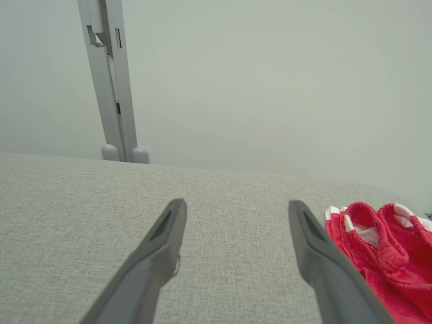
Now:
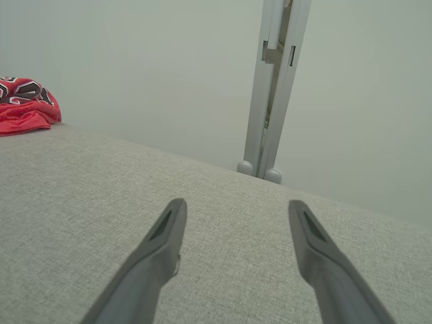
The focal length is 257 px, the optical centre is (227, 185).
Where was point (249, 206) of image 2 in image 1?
[71, 187]
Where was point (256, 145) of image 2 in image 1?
[114, 127]
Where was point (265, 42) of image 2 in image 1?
[89, 26]
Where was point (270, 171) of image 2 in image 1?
[135, 149]
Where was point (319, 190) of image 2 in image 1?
[183, 157]
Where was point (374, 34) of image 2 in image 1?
[183, 13]
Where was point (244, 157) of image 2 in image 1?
[107, 141]
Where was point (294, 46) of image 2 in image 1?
[117, 28]
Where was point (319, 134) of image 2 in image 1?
[166, 108]
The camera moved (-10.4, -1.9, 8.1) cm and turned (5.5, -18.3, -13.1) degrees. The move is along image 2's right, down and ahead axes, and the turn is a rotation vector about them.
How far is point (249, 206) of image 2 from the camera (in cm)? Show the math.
Match in image 1: (71, 187)
Lens distortion: small
With the camera's turn undone = (71, 187) rotated by (-5.5, 18.3, 13.1) degrees = (168, 188)
Shift in x = 168 - 249 = -81 px
Pixels from centre = 168 - 227 = -59 px
Depth = (focal length * move right - pixels from centre * move ahead) / shift = (257 * (-10.4) - (-59) * 8.1) / (-81) = (-2672.8 - (-477.9)) / (-81) = -2194.9 / (-81) = 27.1 cm
